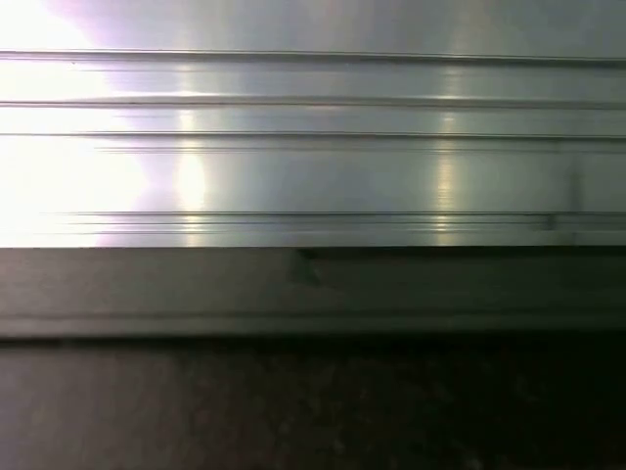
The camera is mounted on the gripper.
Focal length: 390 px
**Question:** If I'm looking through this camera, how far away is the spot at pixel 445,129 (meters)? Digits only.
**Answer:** 0.193

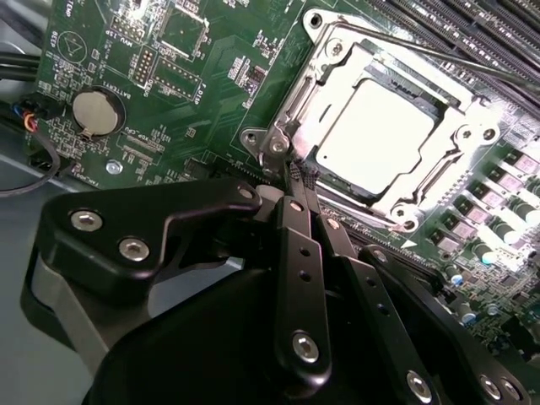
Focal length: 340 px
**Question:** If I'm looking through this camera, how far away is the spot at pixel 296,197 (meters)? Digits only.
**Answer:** 0.132

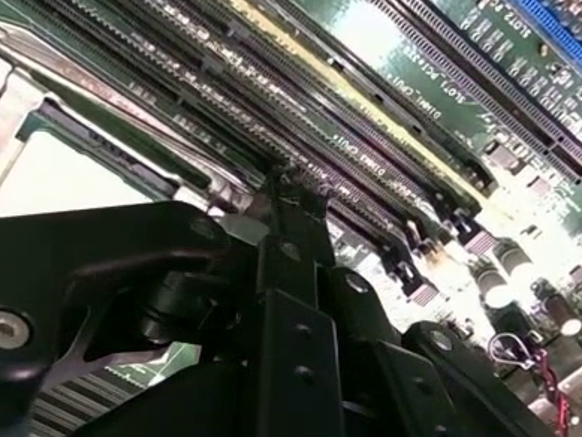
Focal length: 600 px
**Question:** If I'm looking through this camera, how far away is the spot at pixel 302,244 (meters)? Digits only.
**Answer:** 0.138

